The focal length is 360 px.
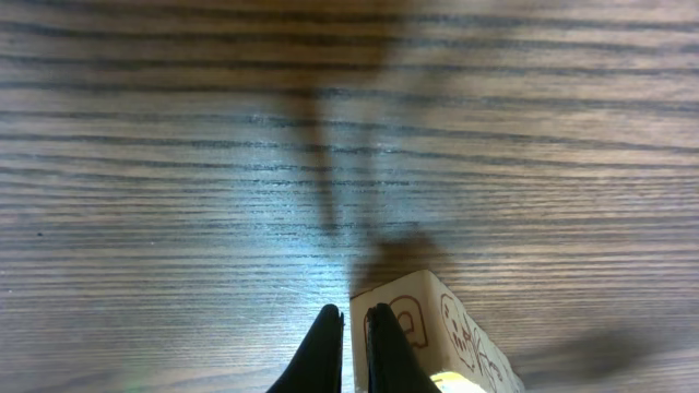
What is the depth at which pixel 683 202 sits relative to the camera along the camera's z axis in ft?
0.305

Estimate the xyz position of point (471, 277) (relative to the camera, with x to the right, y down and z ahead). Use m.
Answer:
(0.038, 0.025, 0.112)

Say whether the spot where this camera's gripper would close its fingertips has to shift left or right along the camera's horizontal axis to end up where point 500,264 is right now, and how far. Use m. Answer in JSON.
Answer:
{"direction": "right", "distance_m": 0.047}

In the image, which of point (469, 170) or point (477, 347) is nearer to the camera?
point (469, 170)

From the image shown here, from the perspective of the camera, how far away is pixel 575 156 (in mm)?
80

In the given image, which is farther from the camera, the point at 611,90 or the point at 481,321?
the point at 481,321

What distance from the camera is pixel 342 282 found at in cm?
11.0

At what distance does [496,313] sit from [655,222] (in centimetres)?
5.8

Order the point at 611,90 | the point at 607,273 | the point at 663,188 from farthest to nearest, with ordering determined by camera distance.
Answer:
the point at 607,273 → the point at 663,188 → the point at 611,90

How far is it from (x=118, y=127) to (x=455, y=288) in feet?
0.338

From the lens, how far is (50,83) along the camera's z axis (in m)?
0.061

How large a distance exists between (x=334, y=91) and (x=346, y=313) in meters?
0.084

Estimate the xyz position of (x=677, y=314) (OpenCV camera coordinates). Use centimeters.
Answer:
(13.0, 4.7, 14.0)

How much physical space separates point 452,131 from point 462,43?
0.018 meters

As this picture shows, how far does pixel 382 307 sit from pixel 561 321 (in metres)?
0.092

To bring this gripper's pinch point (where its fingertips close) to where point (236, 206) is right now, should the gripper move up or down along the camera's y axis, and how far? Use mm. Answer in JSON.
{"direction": "up", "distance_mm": 32}

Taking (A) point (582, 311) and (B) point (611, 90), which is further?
(A) point (582, 311)

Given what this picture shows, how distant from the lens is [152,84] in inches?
2.45

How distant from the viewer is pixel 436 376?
0.286ft

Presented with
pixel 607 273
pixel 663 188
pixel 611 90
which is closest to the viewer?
pixel 611 90

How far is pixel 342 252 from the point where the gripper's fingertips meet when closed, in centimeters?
1.9

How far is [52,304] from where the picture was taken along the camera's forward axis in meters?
0.109

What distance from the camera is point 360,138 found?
7.3cm

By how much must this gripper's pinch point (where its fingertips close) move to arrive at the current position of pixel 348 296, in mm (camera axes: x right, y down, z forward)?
(0, -2, 21)

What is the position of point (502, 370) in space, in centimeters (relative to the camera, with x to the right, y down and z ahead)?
(6.0, 6.9, 14.0)

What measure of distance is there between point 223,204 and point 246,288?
0.037 m

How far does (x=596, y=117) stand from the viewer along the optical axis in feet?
0.238
